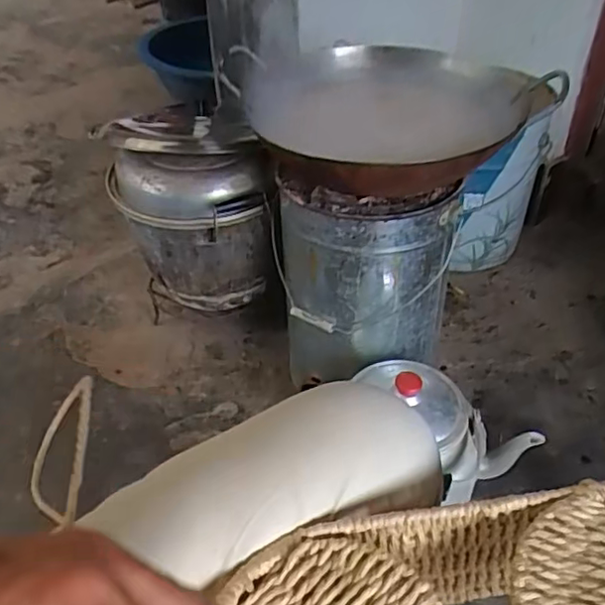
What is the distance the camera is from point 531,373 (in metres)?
1.04

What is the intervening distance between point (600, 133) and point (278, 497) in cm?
124.0

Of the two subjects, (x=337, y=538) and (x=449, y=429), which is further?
(x=449, y=429)

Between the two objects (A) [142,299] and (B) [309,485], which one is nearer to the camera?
(B) [309,485]

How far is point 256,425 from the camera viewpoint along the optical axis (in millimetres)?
383

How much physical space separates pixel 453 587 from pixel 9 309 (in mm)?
1066

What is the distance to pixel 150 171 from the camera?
946 millimetres

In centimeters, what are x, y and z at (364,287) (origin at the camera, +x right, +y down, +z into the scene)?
(8.2, -2.0, 81.4)

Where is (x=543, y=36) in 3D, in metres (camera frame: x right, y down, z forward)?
(0.486, -0.538, 1.245)

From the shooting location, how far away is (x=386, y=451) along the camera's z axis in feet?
1.19

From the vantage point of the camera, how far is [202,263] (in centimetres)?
99.3

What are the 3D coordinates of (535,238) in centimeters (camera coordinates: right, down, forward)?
(49.9, -13.7, 132.3)

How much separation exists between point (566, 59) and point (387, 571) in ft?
4.14

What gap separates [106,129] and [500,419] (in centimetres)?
74.3

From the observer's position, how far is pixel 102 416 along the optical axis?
1005mm

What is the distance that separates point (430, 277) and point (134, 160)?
19.14 inches

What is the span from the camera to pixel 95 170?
1630 millimetres

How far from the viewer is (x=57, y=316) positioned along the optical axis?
1160mm

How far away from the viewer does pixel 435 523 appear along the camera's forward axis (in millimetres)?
332

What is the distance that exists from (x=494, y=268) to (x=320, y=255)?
1.884ft

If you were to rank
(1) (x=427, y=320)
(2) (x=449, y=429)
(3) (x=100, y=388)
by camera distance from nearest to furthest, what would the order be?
(2) (x=449, y=429) < (1) (x=427, y=320) < (3) (x=100, y=388)

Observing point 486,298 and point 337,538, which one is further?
point 486,298

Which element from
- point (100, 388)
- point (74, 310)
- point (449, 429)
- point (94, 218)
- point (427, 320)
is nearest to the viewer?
point (449, 429)
